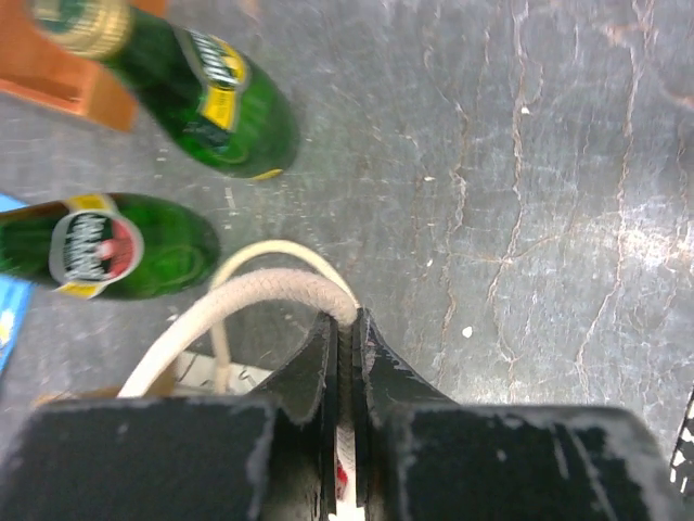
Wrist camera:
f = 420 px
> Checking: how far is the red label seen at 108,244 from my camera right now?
8.3 inches or so.
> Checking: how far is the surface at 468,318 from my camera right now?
11.7 inches or so.
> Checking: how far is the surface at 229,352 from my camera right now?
12.8 inches or so.
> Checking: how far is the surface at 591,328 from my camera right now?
11.2 inches or so.
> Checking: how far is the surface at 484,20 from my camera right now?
11.5 inches or so.
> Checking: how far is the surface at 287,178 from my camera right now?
12.4 inches or so.
